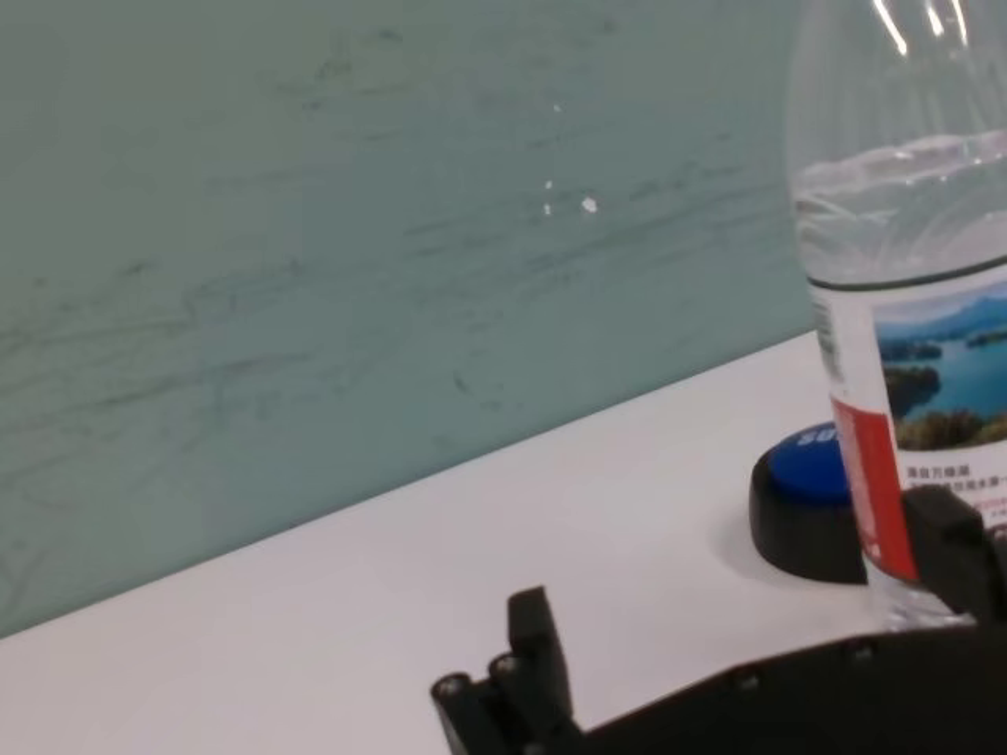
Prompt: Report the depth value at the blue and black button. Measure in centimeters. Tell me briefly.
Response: Approximately 34.5 centimetres.

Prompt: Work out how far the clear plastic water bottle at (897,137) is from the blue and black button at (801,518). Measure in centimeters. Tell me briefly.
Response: Estimated: 15.5 centimetres.

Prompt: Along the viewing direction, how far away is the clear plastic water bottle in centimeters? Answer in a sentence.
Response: That's 23.4 centimetres.

